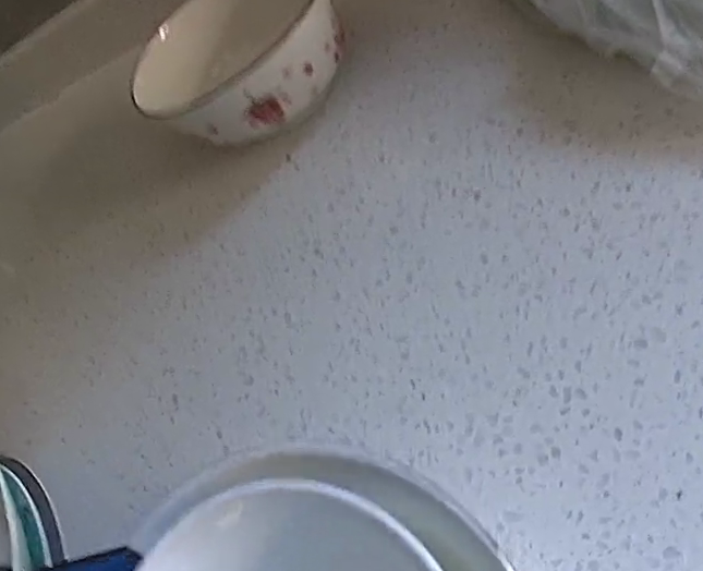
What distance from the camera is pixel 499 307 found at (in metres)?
0.240

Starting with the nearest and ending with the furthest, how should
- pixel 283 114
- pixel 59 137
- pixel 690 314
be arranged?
1. pixel 690 314
2. pixel 283 114
3. pixel 59 137

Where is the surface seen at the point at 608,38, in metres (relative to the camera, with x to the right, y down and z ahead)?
(0.090, -0.096, 0.224)

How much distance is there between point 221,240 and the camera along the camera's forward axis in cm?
34.0

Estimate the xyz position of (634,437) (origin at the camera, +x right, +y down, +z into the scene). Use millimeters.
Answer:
(90, 45, 194)

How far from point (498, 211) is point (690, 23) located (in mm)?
107

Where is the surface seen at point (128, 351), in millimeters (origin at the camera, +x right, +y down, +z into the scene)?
(-118, 31, 340)

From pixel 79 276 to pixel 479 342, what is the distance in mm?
274

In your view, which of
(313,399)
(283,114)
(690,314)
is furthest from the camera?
(283,114)

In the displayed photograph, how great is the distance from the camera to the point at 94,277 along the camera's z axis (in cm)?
39.1

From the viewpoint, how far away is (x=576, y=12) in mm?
226

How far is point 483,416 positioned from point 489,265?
0.060 meters

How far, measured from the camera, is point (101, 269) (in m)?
0.389

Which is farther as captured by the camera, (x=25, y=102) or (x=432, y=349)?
(x=25, y=102)

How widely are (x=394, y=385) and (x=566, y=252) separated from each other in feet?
0.266

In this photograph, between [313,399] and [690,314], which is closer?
[690,314]

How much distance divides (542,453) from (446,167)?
5.27 inches

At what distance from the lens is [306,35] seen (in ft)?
1.067

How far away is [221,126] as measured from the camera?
34.2 cm

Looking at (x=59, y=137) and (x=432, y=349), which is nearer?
(x=432, y=349)

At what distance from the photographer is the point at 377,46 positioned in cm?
35.1

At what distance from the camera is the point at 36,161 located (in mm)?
523

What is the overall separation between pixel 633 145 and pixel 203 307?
20.8 centimetres
